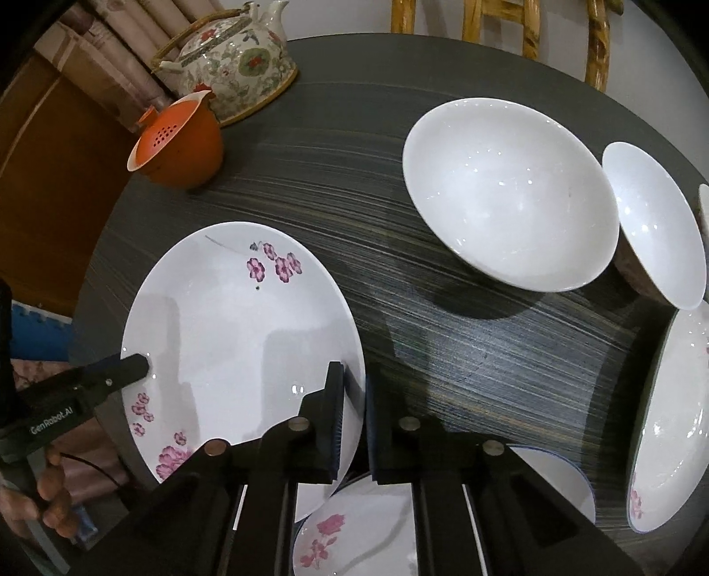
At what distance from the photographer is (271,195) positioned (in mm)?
187

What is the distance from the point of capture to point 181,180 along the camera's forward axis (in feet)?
0.601

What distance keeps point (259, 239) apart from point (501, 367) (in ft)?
0.492

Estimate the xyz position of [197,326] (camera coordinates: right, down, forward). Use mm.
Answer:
(-108, 18, 167)

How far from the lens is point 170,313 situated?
0.545 feet

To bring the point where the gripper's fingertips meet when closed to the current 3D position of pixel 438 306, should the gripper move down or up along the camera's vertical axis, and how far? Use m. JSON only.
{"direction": "up", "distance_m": 0.033}

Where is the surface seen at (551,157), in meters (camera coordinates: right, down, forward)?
(0.109, -0.079, 0.106)

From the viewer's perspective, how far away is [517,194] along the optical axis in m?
0.128

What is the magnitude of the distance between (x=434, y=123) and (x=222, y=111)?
0.229 meters

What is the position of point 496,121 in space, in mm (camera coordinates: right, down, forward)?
(79, -99, 112)

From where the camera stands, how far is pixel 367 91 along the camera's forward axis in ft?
0.651

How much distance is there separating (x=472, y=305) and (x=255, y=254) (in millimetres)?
126

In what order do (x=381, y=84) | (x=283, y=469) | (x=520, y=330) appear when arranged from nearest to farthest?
(x=283, y=469) → (x=520, y=330) → (x=381, y=84)

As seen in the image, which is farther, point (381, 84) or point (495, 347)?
point (381, 84)

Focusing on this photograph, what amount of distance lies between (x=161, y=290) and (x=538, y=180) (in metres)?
0.253

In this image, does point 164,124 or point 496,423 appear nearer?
point 496,423

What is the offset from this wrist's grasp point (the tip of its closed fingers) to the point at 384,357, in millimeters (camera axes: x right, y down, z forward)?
(15, -6, 13)

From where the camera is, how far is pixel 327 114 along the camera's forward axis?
199 mm

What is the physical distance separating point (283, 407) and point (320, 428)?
0.073 metres

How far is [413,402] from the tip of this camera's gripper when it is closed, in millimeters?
35

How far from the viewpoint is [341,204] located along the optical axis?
171mm

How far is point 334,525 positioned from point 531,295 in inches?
6.60

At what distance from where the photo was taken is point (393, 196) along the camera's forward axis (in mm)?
164

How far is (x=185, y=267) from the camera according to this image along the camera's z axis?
0.161m

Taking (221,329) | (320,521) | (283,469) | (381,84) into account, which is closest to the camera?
(283,469)

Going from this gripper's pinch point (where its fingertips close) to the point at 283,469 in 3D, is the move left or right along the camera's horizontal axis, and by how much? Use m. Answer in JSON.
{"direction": "left", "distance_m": 0.019}

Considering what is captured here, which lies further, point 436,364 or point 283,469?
point 436,364
